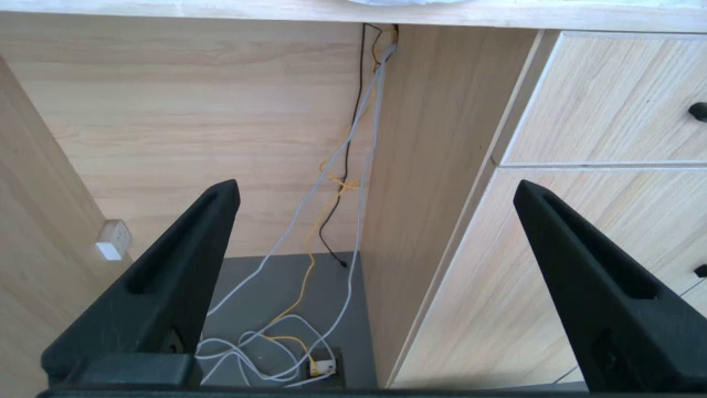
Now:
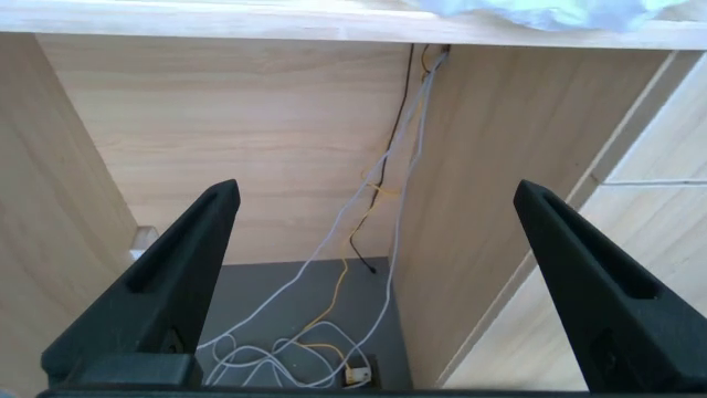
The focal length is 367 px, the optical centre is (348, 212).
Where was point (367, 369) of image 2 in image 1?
[331, 362]
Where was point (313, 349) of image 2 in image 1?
[278, 342]
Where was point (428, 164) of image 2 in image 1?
[384, 156]
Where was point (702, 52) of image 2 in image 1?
[559, 31]
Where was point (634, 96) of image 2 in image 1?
[515, 77]
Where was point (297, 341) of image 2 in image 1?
[264, 333]
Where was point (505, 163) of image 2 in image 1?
[434, 151]
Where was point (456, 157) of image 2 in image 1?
[402, 148]
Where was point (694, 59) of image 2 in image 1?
[555, 37]
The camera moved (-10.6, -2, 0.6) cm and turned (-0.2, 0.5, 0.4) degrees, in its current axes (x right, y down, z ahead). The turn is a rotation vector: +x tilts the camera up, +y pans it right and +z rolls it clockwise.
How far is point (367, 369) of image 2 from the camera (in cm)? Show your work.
In image 1: (331, 362)
Lens distortion: small
Corrected for the turn = (331, 362) rotated by (0.2, -0.5, -0.4) degrees = (329, 361)
Shift in x = 329 - 367 = -38 px
Pixels from centre = 329 - 348 = -19 px
Depth = (focal length * move right - pixels from centre * move ahead) / shift = (367 * (-10.6) - (-19) * 0.6) / (-38) = (-3890.2 - (-11.4)) / (-38) = -3878.8 / (-38) = 102.1 cm
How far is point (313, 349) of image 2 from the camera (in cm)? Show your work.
In image 1: (278, 342)
Lens distortion: small
Corrected for the turn = (278, 342) rotated by (0.2, -0.5, -0.4) degrees = (276, 341)
Shift in x = 276 - 313 = -37 px
Pixels from centre = 276 - 348 = -72 px
Depth = (focal length * move right - pixels from centre * move ahead) / shift = (367 * (-10.6) - (-72) * 0.6) / (-37) = (-3890.2 - (-43.2)) / (-37) = -3847 / (-37) = 104.0 cm
